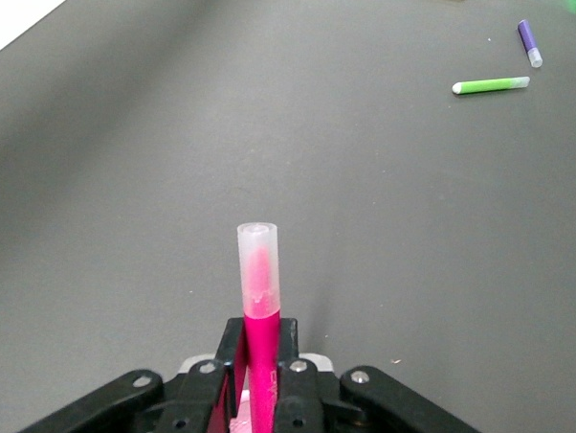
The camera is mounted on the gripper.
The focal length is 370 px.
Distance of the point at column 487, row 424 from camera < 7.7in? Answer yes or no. No.
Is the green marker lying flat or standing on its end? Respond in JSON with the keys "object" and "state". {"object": "green marker", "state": "lying flat"}
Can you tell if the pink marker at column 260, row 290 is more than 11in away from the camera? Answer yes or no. No.
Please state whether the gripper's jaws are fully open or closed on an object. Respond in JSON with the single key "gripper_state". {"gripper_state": "closed on an object"}
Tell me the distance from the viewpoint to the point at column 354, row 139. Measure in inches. 18.2in.
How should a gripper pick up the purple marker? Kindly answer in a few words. Grasp gently across its barrel.
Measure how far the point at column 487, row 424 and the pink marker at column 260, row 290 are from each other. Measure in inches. 10.4in.
